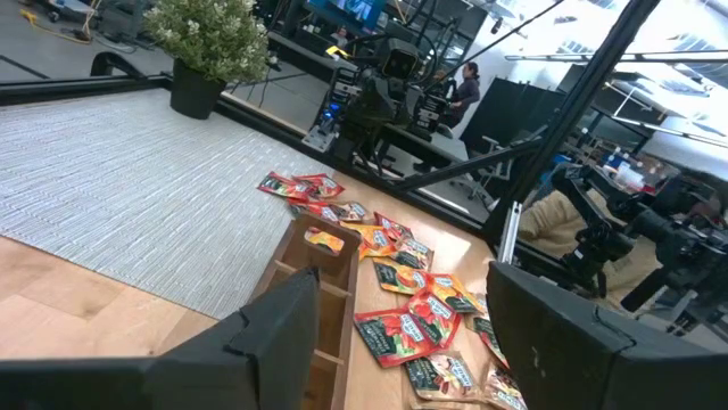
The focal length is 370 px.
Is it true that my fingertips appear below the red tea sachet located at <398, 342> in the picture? no
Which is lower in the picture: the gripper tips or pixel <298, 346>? pixel <298, 346>
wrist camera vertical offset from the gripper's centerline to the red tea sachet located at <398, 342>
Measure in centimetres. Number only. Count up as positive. -18.8
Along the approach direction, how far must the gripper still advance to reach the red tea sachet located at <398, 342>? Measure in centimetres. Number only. 19.5
